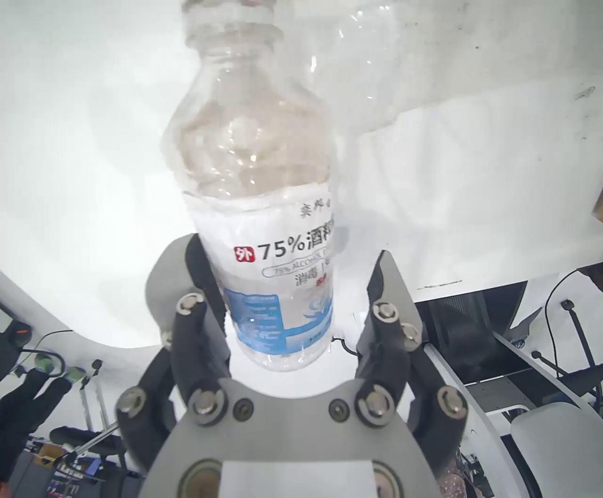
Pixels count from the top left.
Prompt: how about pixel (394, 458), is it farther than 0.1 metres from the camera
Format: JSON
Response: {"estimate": false}

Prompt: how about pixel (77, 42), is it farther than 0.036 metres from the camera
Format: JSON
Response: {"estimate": true}

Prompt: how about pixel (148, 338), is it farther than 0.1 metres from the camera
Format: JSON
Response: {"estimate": true}

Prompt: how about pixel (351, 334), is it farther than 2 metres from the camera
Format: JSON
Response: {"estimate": false}

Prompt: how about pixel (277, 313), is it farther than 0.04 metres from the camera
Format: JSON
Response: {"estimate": true}

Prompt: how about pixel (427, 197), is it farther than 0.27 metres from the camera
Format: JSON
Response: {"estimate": false}

